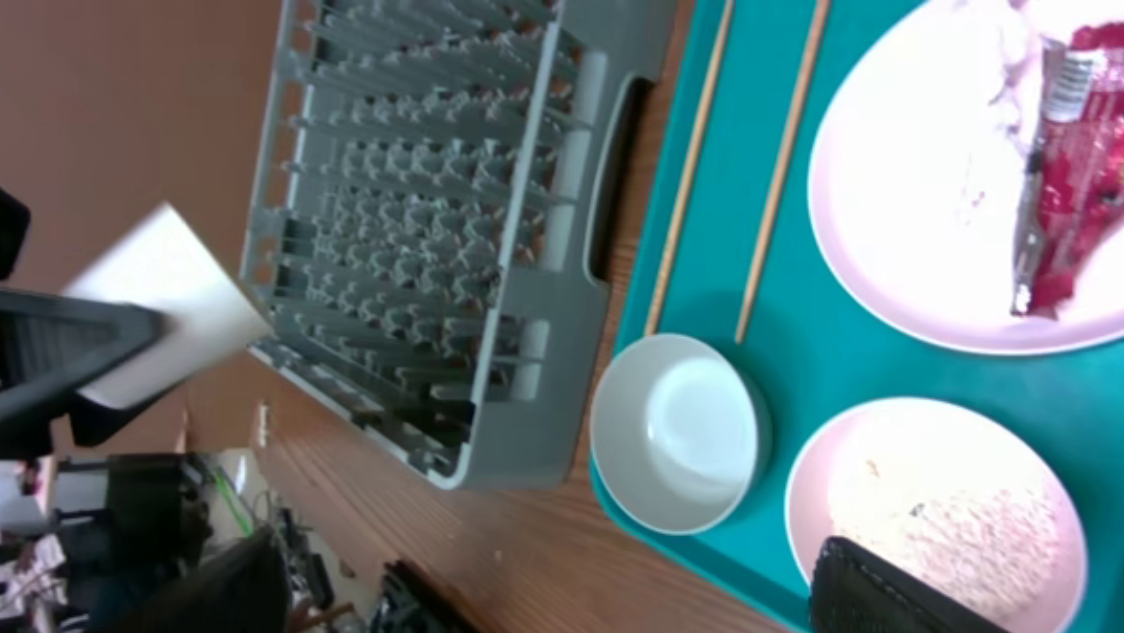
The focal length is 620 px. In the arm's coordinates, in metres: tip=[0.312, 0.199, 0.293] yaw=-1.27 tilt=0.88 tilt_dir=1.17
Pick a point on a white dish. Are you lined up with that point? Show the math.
White dish: at (920, 266)
Where the gripper would land, going straight down: (946, 455)
Offset right in the image: about -0.009 m
Offset up in the image: about 0.097 m
Image right, in the arm's axes = (cos(yaw), sin(yaw)) = (cos(-1.27), sin(-1.27)) = (0.296, -0.955)
Image up, in the arm's axes = (-sin(yaw), cos(yaw)) = (0.955, 0.296)
Move = offset right * image right + offset up * image up = -0.009 * (0.296, -0.955) + 0.097 * (0.955, 0.296) = (0.090, 0.037) m
Target = tip + move = (0.312, 0.199) + (0.090, 0.037) = (0.402, 0.236) m
Distance to move = sqrt(0.090^2 + 0.037^2) = 0.097 m
Lined up (within 0.02 m)? 0.097 >= 0.02, so no
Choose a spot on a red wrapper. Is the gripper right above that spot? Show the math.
Red wrapper: at (1102, 106)
Where the gripper would land, going straight down: (946, 455)
Offset right in the image: about 0.067 m
Offset up in the image: about 0.153 m
Image right, in the arm's axes = (cos(yaw), sin(yaw)) = (cos(-1.27), sin(-1.27)) = (0.296, -0.955)
Image up, in the arm's axes = (-sin(yaw), cos(yaw)) = (0.955, 0.296)
Move = offset right * image right + offset up * image up = 0.067 * (0.296, -0.955) + 0.153 * (0.955, 0.296) = (0.166, -0.019) m
Target = tip + move = (0.312, 0.199) + (0.166, -0.019) = (0.478, 0.180) m
Distance to move = sqrt(0.166^2 + (-0.019)^2) = 0.167 m
Lined up (within 0.02 m)? 0.167 >= 0.02, so no
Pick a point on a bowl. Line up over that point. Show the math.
Bowl: at (677, 408)
Where the gripper would land, going straight down: (946, 455)
Offset right in the image: about -0.160 m
Offset up in the image: about 0.022 m
Image right, in the arm's axes = (cos(yaw), sin(yaw)) = (cos(-1.27), sin(-1.27)) = (0.296, -0.955)
Image up, in the arm's axes = (-sin(yaw), cos(yaw)) = (0.955, 0.296)
Move = offset right * image right + offset up * image up = -0.160 * (0.296, -0.955) + 0.022 * (0.955, 0.296) = (-0.026, 0.159) m
Target = tip + move = (0.312, 0.199) + (-0.026, 0.159) = (0.286, 0.358) m
Distance to move = sqrt((-0.026)^2 + 0.159^2) = 0.161 m
Lined up already (within 0.02 m)? 0.161 >= 0.02, so no
